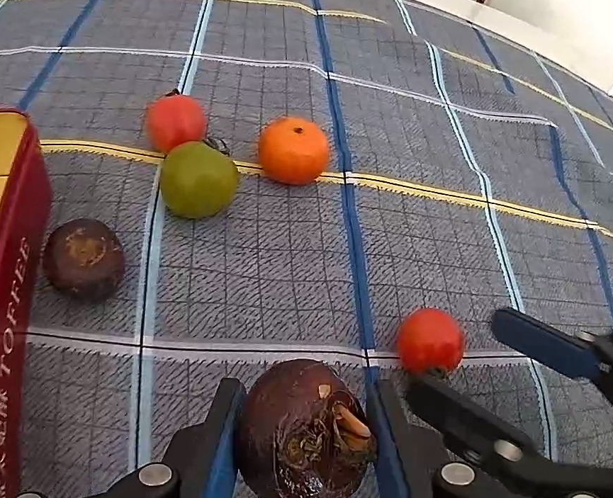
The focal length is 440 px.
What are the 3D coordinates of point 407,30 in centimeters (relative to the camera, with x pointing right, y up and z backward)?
(10.3, 22.9, -40.5)

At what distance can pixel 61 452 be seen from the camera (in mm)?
137

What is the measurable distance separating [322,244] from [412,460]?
153 mm

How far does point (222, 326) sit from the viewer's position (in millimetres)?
185

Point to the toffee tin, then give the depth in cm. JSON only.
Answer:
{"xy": [3, 310], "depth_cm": 13.2}

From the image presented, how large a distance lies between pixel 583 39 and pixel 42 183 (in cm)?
98.4

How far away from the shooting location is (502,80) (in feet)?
1.324

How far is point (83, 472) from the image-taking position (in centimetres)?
13.6

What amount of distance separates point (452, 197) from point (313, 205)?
9.8 cm

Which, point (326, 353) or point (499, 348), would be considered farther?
point (499, 348)

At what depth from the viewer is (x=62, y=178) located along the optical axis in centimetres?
20.5

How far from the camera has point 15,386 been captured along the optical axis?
13.9cm

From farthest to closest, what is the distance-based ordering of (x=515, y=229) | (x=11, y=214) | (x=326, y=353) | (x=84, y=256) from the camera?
(x=515, y=229) → (x=326, y=353) → (x=84, y=256) → (x=11, y=214)

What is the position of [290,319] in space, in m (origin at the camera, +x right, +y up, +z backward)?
(-0.007, -0.032, -0.196)

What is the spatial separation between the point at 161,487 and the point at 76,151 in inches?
8.09

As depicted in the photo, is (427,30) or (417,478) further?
(427,30)

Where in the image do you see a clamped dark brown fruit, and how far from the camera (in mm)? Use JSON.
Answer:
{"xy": [307, 438], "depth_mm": 93}

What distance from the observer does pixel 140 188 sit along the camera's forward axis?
213 millimetres

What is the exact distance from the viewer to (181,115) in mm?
215
